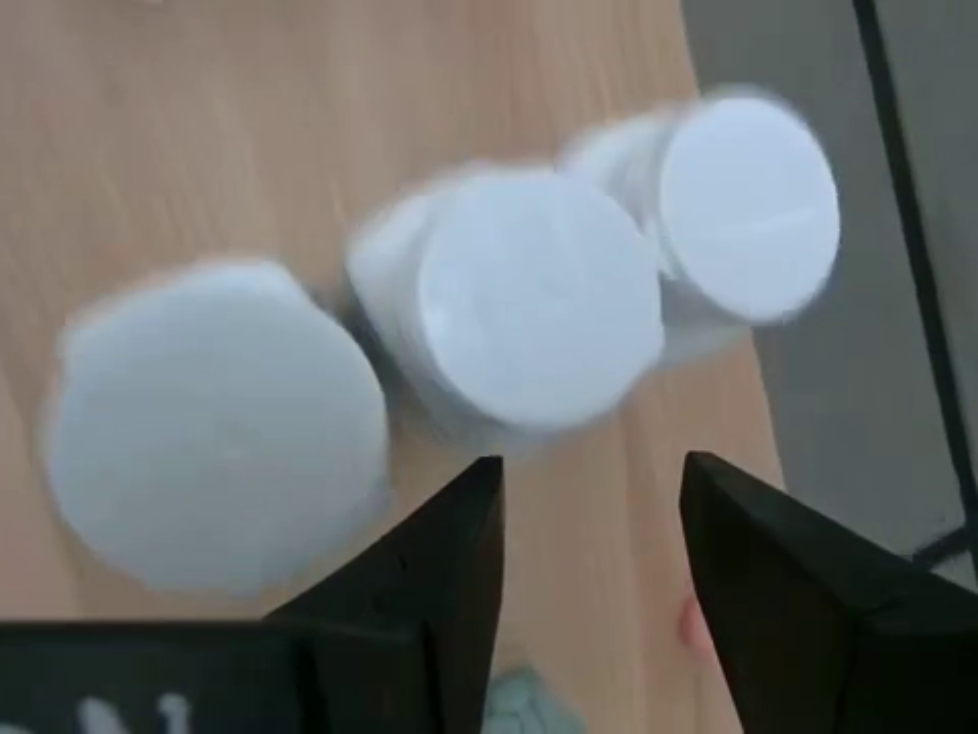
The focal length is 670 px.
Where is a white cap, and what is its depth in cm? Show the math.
Pixel: (216, 427)
Edges: (154, 287), (272, 582)
Apparent size = √((272 − 154)² + (582 − 287)²) = 318 px
Actual size ≈ 3.8 cm
Depth = focal length × actual size ÷ apparent size = 670 × 3.8 ÷ 318 = 8.0 cm
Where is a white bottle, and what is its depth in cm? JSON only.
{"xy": [714, 166], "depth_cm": 10.9}
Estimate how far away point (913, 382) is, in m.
1.466
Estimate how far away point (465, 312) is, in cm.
9.0
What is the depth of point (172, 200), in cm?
15.3
